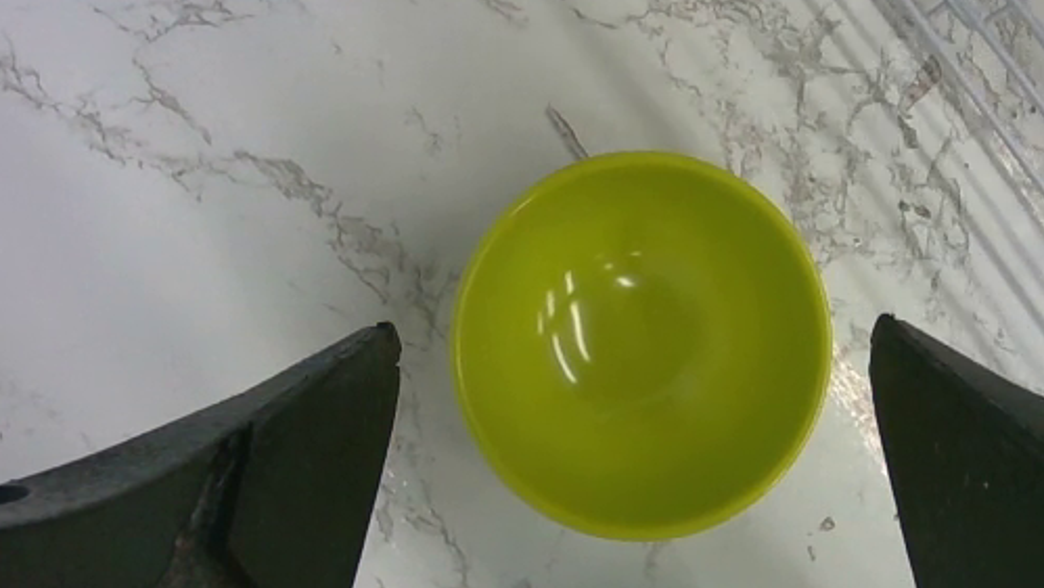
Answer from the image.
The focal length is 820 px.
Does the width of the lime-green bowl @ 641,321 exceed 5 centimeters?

Yes.

